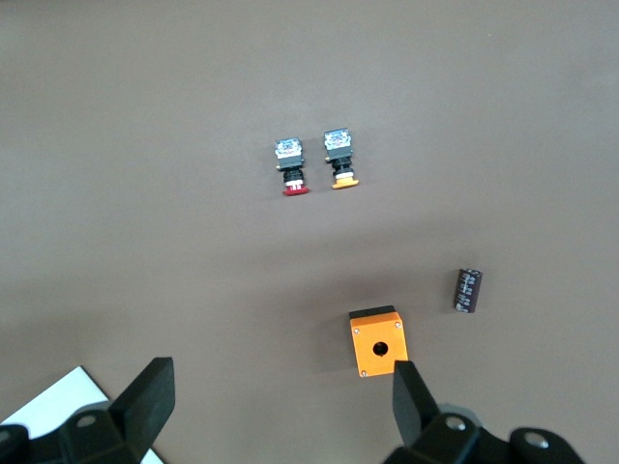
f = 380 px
distance camera to the spot at pixel column 200, row 109:
54.9 centimeters.
the spot at pixel column 528, row 449 z-depth:
9.3 centimeters.
the spot at pixel column 437, row 250 z distance from camera:
56.9 centimeters.
the spot at pixel column 143, row 38 z distance from camera:
53.6 centimeters.
3D distance between the spot at pixel column 525, row 68 and the spot at pixel column 143, row 38:
54.8 centimeters.
the spot at pixel column 528, row 449 ↔ the spot at pixel column 200, row 109 distance:
55.8 centimeters.
measured distance the spot at pixel column 398, row 277 to the spot at pixel column 243, row 280:
24.2 centimeters.
camera-to-spot at pixel column 243, row 280 distance:
58.6 centimeters.
